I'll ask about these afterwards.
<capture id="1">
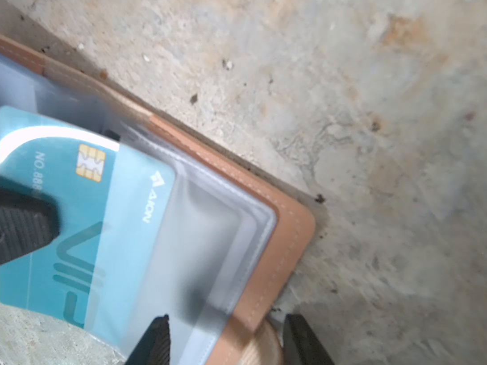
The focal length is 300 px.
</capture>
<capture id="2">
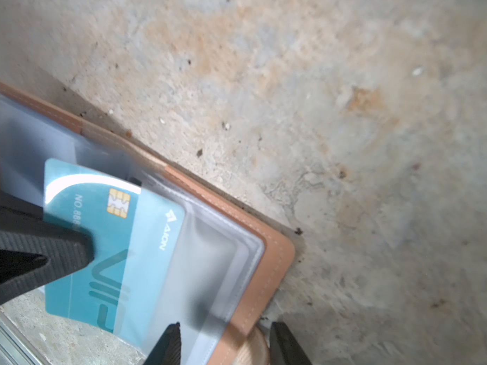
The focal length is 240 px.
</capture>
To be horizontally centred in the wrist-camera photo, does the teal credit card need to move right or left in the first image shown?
right
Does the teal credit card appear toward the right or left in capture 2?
left
